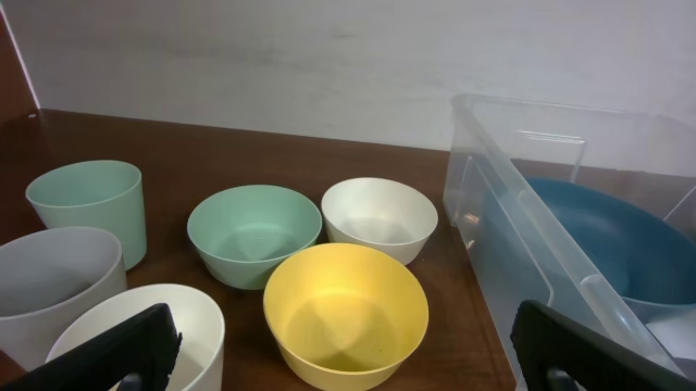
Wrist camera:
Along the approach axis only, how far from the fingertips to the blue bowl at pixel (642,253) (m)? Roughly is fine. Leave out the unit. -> 0.23
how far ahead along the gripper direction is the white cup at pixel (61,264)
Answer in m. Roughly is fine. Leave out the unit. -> 0.12
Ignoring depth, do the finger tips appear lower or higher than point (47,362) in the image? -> Higher
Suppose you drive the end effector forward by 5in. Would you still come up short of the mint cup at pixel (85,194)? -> Yep
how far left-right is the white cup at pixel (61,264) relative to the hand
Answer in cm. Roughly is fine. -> left 20
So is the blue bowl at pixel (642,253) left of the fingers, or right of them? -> right
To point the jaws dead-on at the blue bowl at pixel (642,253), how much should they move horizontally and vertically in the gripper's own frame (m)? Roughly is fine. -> right 0.30 / down 0.14
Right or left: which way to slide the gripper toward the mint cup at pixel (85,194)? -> left
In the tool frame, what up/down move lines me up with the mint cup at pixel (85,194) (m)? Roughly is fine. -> down 0.06
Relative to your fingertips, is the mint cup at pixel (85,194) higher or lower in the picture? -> Higher
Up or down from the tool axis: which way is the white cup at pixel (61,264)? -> down
